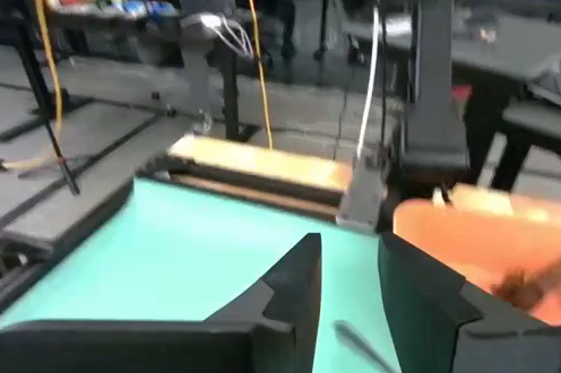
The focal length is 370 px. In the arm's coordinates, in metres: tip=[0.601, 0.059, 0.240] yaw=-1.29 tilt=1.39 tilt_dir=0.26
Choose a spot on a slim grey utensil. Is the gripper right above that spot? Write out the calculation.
Slim grey utensil: pixel (359, 347)
Spot straight below the gripper: below the picture
Gap right in the picture ≈ 0.050 m
Gap up in the picture ≈ 0.130 m
Picture right, in the arm's axes = (cos(yaw), sin(yaw)) = (cos(-1.29), sin(-1.29)) = (0.277, -0.961)
Picture up, in the arm's axes = (-sin(yaw), cos(yaw)) = (0.961, 0.277)
Move = gap right · picture right + gap up · picture up = 0.050 · (0.277, -0.961) + 0.130 · (0.961, 0.277) = (0.139, -0.012) m
New position = tip + move = (0.601, 0.059) + (0.139, -0.012) = (0.740, 0.047) m
Length of the move = √(0.139² + (-0.012)²) = 0.140 m
Lined up (within 0.02 m)? 0.140 ≥ 0.02, so no
